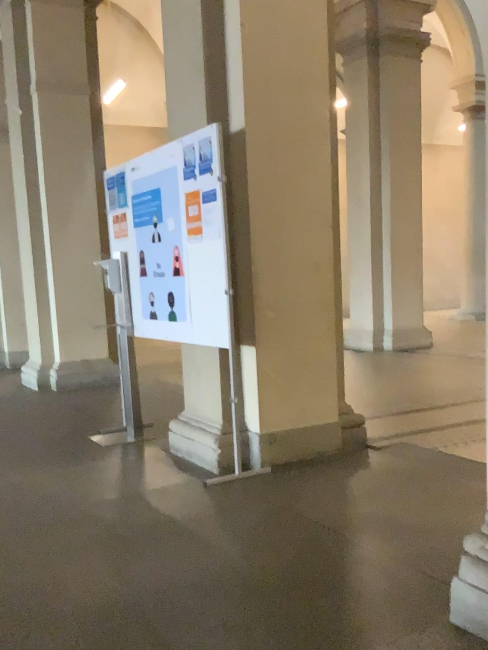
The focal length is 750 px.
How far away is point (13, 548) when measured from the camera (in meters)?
3.22

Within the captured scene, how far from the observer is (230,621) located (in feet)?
7.94

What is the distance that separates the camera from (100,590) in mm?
2717

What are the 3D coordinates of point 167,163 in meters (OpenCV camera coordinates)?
(-0.48, -1.00, 4.74)

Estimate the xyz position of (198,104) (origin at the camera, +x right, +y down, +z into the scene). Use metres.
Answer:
(-0.26, -1.29, 4.44)

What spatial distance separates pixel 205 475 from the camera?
14.1ft

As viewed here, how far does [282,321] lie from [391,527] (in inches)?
58.1

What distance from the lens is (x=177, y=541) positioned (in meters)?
3.21

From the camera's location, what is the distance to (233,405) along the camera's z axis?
4.20 metres

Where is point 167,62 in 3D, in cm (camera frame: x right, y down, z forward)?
(-46, -156, 456)

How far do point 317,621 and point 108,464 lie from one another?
8.29 ft

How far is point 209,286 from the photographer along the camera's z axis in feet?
14.3

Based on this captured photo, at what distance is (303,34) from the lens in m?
4.32

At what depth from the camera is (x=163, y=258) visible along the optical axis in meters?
4.97

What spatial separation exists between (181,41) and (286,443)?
2424 mm

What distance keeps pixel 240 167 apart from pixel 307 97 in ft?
1.86

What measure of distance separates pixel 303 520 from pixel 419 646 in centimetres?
126

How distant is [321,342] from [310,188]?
2.97 ft
